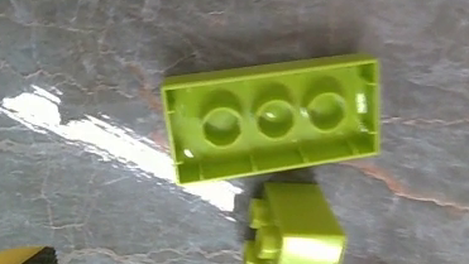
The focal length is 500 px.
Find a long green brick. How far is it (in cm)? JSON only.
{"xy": [271, 118], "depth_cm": 15.2}
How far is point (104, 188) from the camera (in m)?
0.157
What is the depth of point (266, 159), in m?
0.153
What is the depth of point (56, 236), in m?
0.159
